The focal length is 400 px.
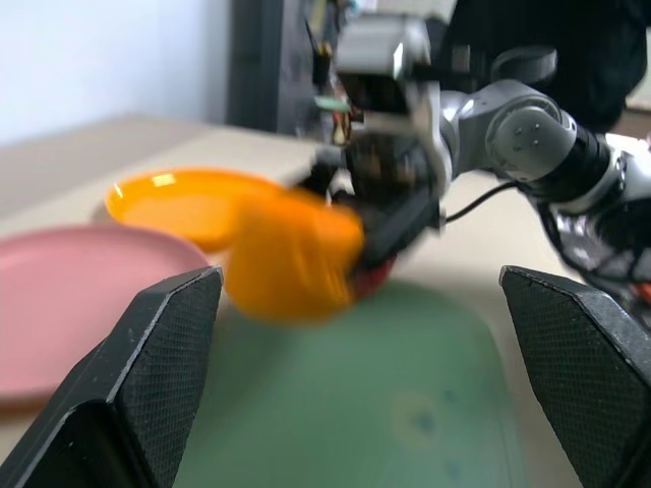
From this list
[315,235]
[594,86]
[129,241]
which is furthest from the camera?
[594,86]

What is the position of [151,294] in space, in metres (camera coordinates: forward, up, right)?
(0.076, -0.009, -0.033)

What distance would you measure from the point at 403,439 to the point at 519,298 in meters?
0.160

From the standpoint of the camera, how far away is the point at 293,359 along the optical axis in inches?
10.52

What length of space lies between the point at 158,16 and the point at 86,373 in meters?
1.004

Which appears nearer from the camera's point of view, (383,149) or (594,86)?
(383,149)

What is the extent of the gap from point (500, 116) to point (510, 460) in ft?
0.700

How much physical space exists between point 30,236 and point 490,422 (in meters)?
0.383

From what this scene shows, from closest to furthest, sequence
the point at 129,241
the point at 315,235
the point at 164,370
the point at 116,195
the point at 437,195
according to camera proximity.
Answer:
the point at 164,370 < the point at 315,235 < the point at 437,195 < the point at 129,241 < the point at 116,195

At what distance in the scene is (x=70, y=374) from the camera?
0.197ft

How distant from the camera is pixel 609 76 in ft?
2.831

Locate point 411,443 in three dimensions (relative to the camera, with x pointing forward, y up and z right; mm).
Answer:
(222, -111, 48)

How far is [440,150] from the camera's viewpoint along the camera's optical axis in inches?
9.05

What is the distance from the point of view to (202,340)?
88mm

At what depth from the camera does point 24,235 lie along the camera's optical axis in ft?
1.105

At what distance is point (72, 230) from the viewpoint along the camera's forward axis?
0.352 metres

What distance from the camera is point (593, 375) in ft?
0.220

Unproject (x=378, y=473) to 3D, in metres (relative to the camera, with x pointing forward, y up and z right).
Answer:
(0.205, -0.117, 0.027)

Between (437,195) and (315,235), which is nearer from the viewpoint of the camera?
(315,235)

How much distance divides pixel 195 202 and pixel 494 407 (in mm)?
382

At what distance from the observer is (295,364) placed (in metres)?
0.263

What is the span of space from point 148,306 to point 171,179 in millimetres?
472

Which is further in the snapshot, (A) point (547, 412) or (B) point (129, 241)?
(B) point (129, 241)
